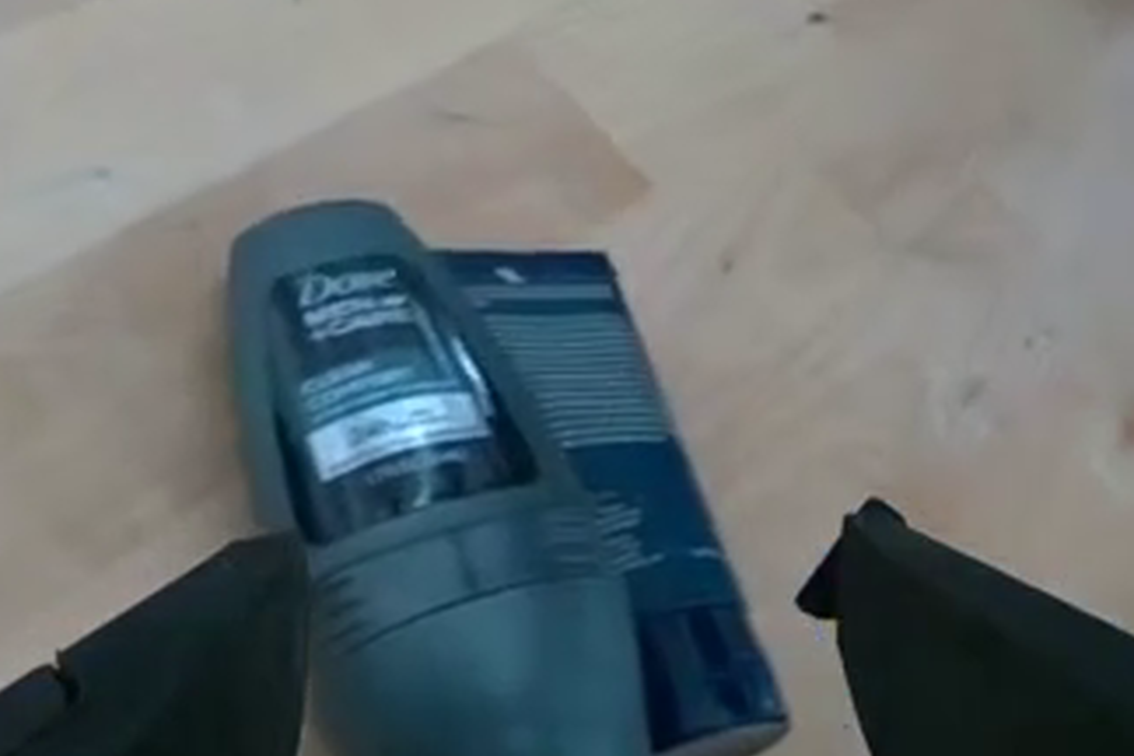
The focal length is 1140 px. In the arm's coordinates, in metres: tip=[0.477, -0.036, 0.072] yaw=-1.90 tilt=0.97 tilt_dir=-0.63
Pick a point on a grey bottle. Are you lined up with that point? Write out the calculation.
Grey bottle: at (407, 530)
Where the gripper would land if it went straight down: (435, 653)
Gap right in the image ≈ -0.003 m
Gap up in the image ≈ 0.015 m
Image right, in the arm's axes = (cos(yaw), sin(yaw)) = (cos(-1.90), sin(-1.90)) = (-0.323, -0.946)
Image up, in the arm's axes = (-sin(yaw), cos(yaw)) = (0.946, -0.323)
Move = gap right · image right + gap up · image up = -0.003 · (-0.323, -0.946) + 0.015 · (0.946, -0.323) = (0.015, -0.002) m
New position = tip + move = (0.477, -0.036) + (0.015, -0.002) = (0.492, -0.038) m
Distance to move = √(0.015² + (-0.002)²) = 0.015 m
Lined up (within 0.02 m)? 0.015 < 0.02, so yes
